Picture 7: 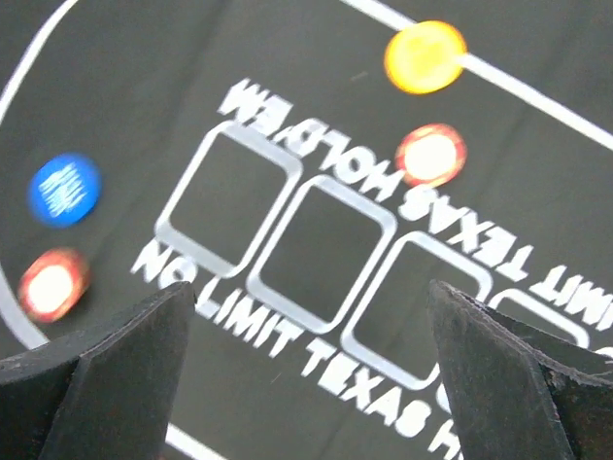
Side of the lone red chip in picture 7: right.
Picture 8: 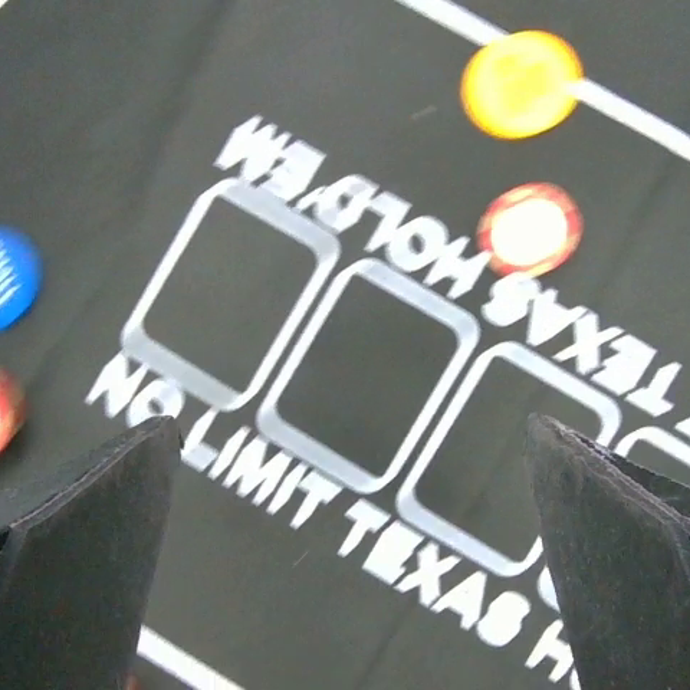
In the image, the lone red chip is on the right.
